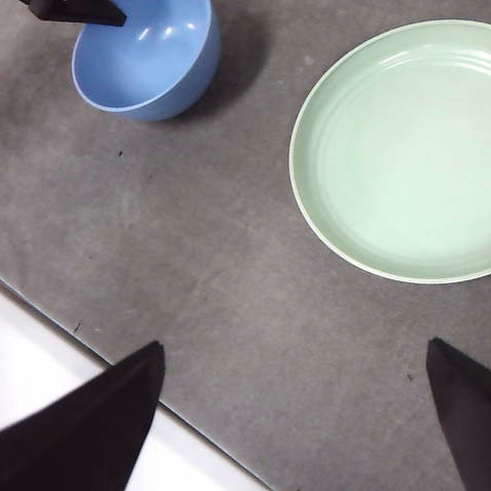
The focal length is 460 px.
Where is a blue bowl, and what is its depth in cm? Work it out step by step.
Location: (142, 71)
Edges: (73, 60), (218, 60)
Apparent span = 218 − 73 = 145 px
True span ≈ 12.7 cm
Distance from the camera = focal length × true span ÷ apparent span = 460 × 12.7 ÷ 145 = 40.3 cm
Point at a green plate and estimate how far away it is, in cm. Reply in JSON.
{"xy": [441, 147], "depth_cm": 34.3}
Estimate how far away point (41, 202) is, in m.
0.429
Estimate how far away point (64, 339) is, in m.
0.378
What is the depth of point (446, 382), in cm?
10.8
